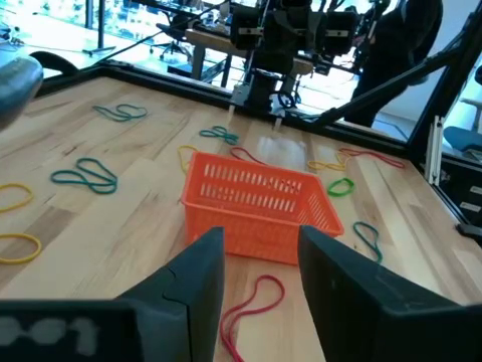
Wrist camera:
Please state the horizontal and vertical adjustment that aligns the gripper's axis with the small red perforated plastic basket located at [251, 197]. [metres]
right 0.009, then down 0.095
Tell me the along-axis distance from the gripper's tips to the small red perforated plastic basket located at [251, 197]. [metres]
0.272
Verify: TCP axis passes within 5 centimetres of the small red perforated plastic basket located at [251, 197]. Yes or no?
no
